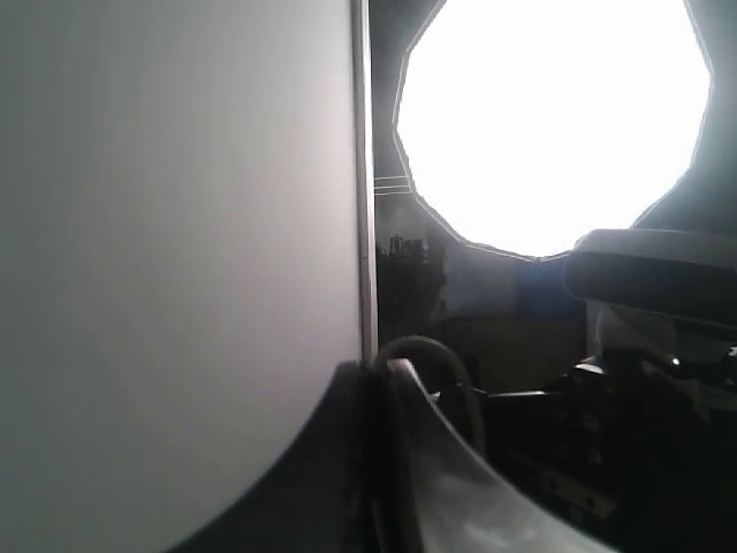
From the lens, the blank white wall near [174, 230] is about 77.4 centimeters away.
The z-distance from the camera to point [316, 106] is 115.1 centimeters.
Along the optical axis, point [149, 489] is offset behind point [51, 362] by 14.7 centimeters.
The glaring round light near [553, 115] appears at a camera distance of 148.2 centimeters.
For point [507, 232] versus point [388, 279], closer to the camera is point [507, 232].
Point [347, 487] lies at roughly 7.2 centimeters from the camera.
The z-distance from the camera to point [380, 25] is 289.7 centimeters.
Straight-line distance, the glaring round light near [553, 115] to the blank white wall near [174, 230]: 107.9 centimeters.
